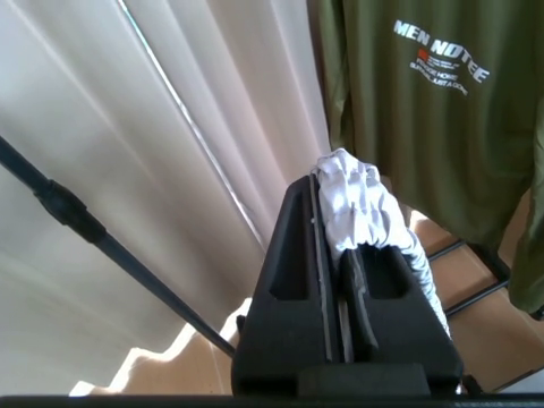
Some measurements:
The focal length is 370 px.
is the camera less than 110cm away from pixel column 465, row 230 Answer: yes
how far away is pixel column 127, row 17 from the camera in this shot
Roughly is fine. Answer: approximately 54cm
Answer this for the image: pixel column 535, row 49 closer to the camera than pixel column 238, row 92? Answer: yes
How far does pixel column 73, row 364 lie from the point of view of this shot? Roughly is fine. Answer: approximately 107cm
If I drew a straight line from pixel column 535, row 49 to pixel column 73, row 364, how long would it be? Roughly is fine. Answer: approximately 127cm
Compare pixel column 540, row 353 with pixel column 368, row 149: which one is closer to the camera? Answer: pixel column 368, row 149
